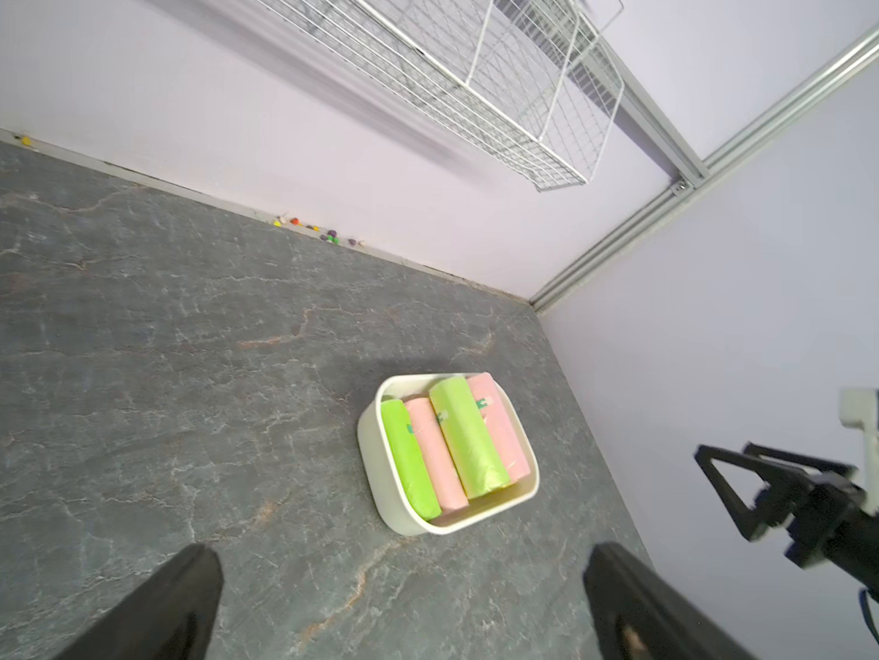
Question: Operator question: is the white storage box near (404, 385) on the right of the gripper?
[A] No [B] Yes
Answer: B

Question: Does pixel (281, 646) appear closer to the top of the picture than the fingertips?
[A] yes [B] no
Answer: B

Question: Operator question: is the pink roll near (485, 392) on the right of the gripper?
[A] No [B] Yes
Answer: B

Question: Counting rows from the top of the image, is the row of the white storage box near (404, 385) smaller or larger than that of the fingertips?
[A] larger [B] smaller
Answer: B

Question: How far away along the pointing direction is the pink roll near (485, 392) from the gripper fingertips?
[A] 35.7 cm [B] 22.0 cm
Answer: A

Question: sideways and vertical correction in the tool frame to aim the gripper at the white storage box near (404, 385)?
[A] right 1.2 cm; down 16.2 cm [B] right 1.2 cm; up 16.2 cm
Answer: A

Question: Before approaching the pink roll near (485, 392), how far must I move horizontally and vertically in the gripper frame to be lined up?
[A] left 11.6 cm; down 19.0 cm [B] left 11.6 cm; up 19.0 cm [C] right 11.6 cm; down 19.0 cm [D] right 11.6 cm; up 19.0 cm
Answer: C

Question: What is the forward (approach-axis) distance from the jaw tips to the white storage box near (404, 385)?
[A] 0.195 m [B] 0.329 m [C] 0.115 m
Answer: B

